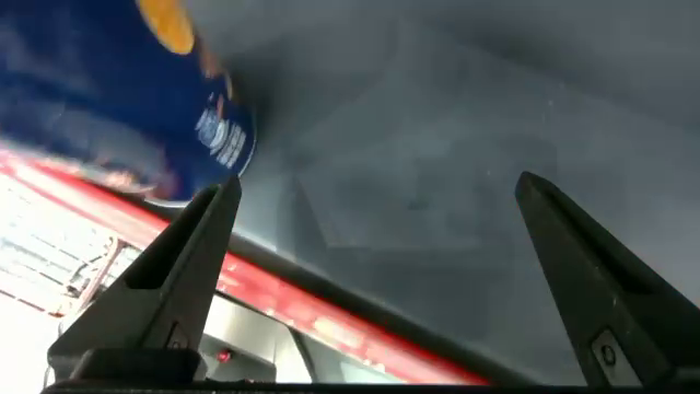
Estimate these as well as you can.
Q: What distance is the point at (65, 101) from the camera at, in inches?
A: about 3.4 in
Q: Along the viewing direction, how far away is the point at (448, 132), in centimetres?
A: about 17.9 cm
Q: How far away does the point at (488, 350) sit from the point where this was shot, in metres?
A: about 0.155 m
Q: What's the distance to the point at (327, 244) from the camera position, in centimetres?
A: about 16.5 cm
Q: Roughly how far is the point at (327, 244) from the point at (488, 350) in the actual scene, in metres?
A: about 0.083 m
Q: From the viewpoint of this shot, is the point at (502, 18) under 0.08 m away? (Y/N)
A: N
